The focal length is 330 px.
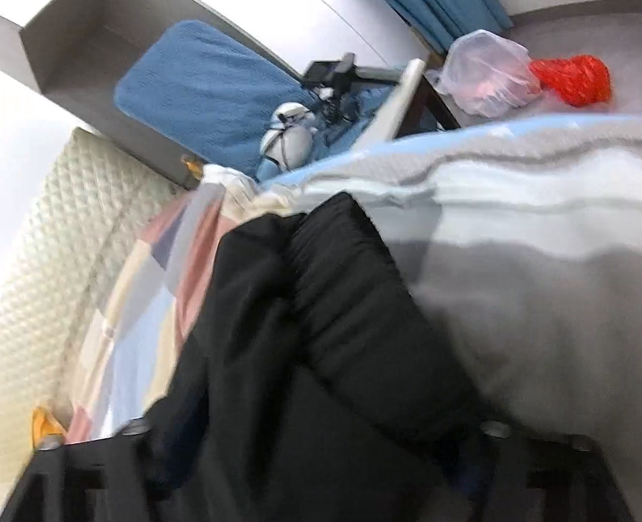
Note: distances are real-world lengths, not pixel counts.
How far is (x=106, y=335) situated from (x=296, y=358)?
777 mm

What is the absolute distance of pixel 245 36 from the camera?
74.9cm

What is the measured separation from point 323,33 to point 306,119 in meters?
0.443

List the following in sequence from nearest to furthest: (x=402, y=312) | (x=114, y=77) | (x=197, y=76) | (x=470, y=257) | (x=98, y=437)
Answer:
(x=402, y=312)
(x=470, y=257)
(x=98, y=437)
(x=197, y=76)
(x=114, y=77)

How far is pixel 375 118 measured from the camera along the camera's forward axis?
59.0 cm

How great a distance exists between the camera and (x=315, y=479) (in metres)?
0.059

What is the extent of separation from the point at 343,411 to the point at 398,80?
2.219 feet

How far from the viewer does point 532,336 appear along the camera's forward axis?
78 mm

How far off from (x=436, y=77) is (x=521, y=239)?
129.0 cm

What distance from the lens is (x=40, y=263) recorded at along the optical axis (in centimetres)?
81.0

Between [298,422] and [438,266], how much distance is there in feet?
0.286

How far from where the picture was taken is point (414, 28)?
113.5 cm

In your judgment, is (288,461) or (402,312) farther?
(402,312)

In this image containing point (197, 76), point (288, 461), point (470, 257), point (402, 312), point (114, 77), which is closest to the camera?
point (288, 461)

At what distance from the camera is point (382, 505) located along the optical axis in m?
0.055

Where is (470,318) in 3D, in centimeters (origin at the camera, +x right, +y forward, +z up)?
(4.9, 9.7, -1.8)

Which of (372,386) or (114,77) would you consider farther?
(114,77)

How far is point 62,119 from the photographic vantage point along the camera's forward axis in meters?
0.857

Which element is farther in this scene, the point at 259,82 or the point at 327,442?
the point at 259,82

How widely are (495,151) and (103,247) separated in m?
1.159

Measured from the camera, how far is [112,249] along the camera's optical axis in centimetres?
95.6

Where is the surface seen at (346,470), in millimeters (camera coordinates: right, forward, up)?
(6, 60, -46)

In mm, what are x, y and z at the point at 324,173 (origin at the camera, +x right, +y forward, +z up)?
(3, 260, 72)
